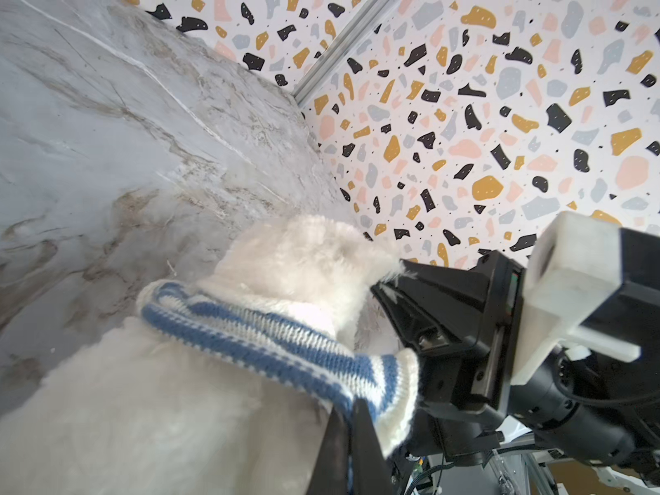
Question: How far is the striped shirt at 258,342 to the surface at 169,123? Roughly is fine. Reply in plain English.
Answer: The direct distance between the striped shirt at 258,342 and the surface at 169,123 works out to 399 mm.

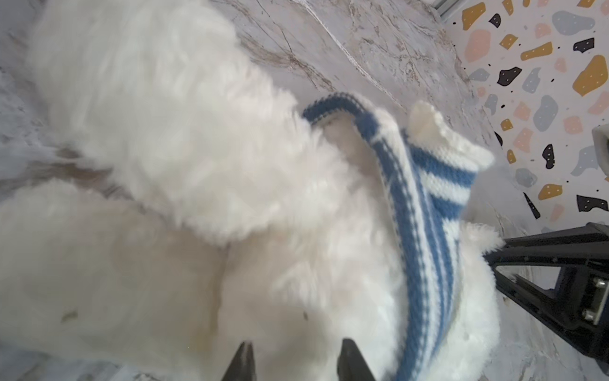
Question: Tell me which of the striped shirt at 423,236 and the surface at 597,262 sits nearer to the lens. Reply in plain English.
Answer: Between the striped shirt at 423,236 and the surface at 597,262, the one that comes first in depth is the striped shirt at 423,236.

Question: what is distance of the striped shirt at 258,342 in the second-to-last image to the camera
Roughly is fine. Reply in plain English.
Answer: The striped shirt at 258,342 in the second-to-last image appears at a camera distance of 99 mm.

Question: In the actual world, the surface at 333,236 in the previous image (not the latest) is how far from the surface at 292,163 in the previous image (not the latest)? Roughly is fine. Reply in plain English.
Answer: Taking depth into account, the surface at 333,236 in the previous image (not the latest) and the surface at 292,163 in the previous image (not the latest) are 472 mm apart.

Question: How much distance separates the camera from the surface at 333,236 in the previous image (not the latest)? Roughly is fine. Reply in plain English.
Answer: The distance from the camera to the surface at 333,236 in the previous image (not the latest) comes out to 166 mm.

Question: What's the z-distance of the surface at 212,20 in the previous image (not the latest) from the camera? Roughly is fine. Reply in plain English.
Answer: The surface at 212,20 in the previous image (not the latest) is at a depth of 567 mm.

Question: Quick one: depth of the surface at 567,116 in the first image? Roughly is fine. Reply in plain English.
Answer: The z-distance from the camera to the surface at 567,116 in the first image is 577 mm.

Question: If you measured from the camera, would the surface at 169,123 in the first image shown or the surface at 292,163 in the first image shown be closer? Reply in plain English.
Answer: When the surface at 169,123 in the first image shown and the surface at 292,163 in the first image shown are compared by distance to the camera, the closer is the surface at 169,123 in the first image shown.

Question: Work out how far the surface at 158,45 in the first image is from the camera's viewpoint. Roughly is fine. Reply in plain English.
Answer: The camera is separated from the surface at 158,45 in the first image by 458 mm.

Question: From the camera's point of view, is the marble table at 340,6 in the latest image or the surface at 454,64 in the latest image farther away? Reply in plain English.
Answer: Of the surface at 454,64 in the latest image and the marble table at 340,6 in the latest image, the one with the larger depth is the surface at 454,64 in the latest image.

